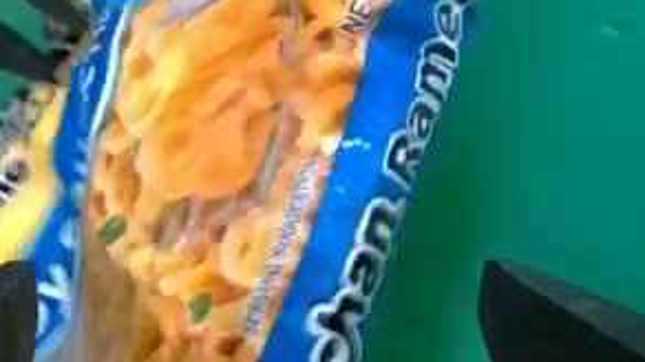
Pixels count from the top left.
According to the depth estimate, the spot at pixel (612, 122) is 14 cm from the camera.
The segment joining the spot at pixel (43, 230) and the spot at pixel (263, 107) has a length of 5 cm.
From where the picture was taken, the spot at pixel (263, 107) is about 11 cm away.
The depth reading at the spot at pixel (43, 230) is 13 cm.
